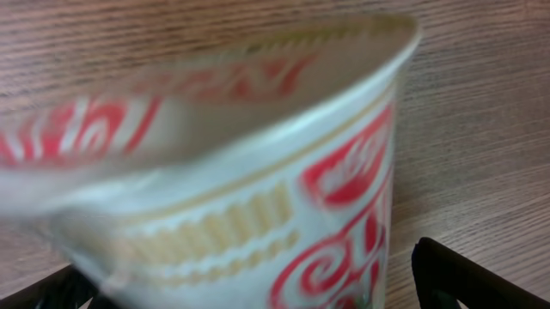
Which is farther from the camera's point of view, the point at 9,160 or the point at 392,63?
the point at 392,63

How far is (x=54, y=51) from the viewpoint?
0.098m

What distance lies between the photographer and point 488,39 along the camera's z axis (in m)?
0.151

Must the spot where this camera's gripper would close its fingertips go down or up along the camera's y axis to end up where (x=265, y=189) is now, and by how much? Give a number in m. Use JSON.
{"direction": "up", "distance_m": 0.018}

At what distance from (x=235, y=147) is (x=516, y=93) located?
0.174m

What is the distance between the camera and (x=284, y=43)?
121mm

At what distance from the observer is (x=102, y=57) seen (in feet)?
0.336

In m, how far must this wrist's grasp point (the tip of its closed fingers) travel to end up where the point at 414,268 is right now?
0.049

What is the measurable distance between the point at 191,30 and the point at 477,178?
187mm

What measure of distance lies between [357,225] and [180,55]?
0.406ft

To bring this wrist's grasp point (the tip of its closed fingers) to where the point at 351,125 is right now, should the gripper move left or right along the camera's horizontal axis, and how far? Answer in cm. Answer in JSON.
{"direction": "right", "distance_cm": 3.8}

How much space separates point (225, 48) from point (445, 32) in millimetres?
113

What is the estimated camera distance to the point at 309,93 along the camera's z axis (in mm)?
129

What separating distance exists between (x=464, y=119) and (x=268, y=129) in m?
0.119

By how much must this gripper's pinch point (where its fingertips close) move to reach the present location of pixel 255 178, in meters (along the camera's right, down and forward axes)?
(-0.008, -0.023, 0.032)

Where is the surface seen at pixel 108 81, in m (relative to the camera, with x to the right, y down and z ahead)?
(-0.064, -0.028, 0.105)

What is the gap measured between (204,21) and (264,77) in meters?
0.033

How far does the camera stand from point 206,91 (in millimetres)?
117

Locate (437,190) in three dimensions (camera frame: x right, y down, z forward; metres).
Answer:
(0.099, 0.021, 0.170)

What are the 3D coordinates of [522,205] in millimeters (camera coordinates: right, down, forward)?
(178, 36, 199)

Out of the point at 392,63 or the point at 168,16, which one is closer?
the point at 168,16

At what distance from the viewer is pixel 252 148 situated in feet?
0.404

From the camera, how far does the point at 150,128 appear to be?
0.113 metres

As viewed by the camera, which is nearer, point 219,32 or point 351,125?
point 219,32

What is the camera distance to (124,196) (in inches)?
4.36
